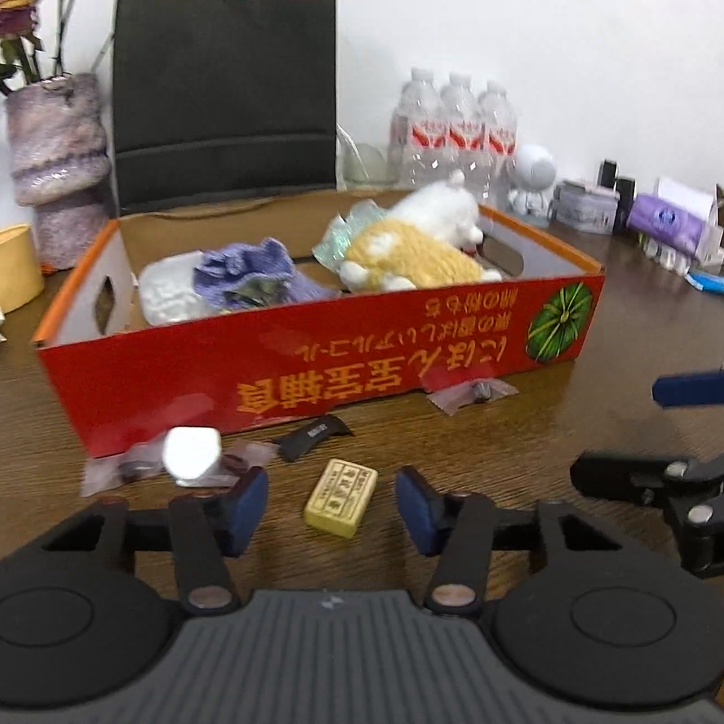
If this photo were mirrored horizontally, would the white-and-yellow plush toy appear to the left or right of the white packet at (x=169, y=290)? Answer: Left.
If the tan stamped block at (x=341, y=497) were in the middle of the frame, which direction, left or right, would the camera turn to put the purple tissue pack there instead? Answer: Right.
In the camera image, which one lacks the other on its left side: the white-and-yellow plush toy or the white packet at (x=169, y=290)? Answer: The white packet.
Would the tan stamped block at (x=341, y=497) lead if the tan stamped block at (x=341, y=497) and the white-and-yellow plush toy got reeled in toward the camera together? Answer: Yes.
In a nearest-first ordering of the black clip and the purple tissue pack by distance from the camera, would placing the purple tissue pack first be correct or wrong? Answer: Wrong.
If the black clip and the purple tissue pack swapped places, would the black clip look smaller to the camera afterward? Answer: Yes.
